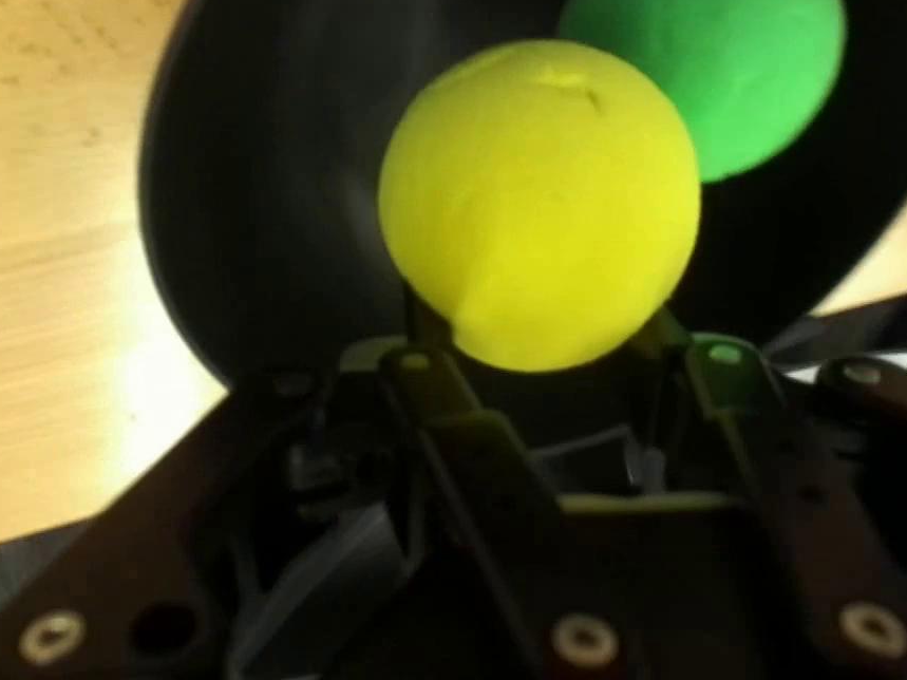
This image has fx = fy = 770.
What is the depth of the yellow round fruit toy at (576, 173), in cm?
13.1
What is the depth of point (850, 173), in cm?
19.0
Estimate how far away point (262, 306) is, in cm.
19.2
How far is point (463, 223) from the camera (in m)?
0.13
